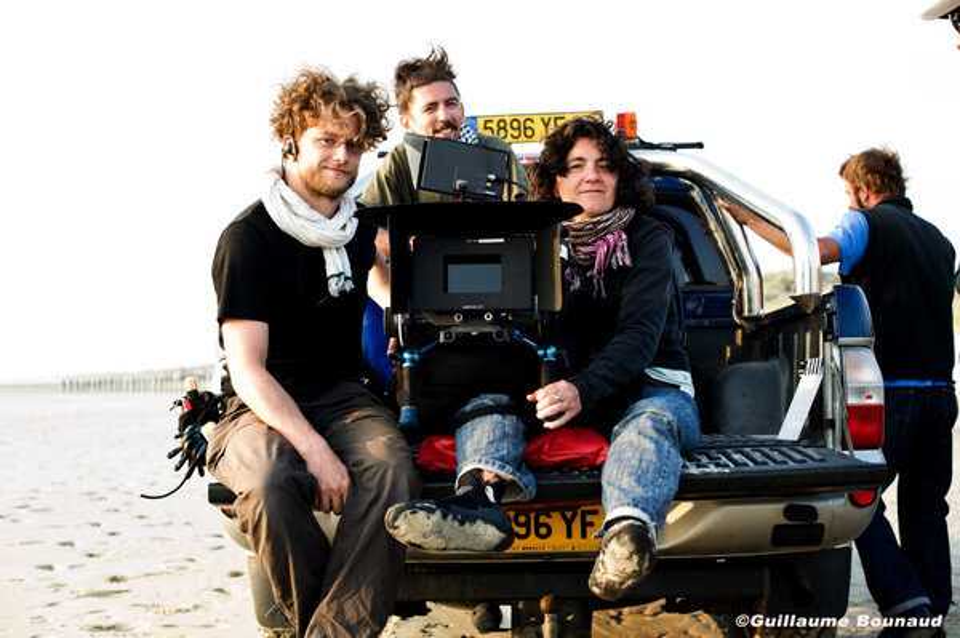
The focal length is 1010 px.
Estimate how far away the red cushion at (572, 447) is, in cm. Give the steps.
Endpoints: (526, 448), (609, 446)
True span ≈ 27.3 cm
Span in pixels = √((609 - 526)² + (448 - 446)²) = 83 px
Depth = focal length × true span / span in pixels = 1010 × 27.3 / 83 = 332.2 cm
